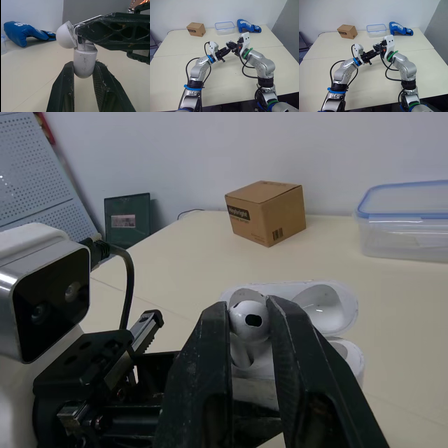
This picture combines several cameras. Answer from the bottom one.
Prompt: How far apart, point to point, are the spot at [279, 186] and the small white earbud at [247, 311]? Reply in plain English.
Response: The Euclidean distance from the spot at [279, 186] to the small white earbud at [247, 311] measures 50.9 cm.

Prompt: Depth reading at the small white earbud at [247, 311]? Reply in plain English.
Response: Measured from the camera, the small white earbud at [247, 311] is 9.3 cm away.

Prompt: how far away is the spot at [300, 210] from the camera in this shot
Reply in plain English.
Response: The distance between the lens and the spot at [300, 210] is 53.7 cm.

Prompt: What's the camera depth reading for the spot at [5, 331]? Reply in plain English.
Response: The spot at [5, 331] is at a depth of 9.6 cm.

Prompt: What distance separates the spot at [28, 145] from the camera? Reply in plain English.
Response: Along the camera's viewing axis, the spot at [28, 145] is 109.7 cm out.

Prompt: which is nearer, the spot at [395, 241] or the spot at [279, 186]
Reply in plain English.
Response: In the depth comparison of the spot at [395, 241] and the spot at [279, 186], the closer one is the spot at [395, 241].

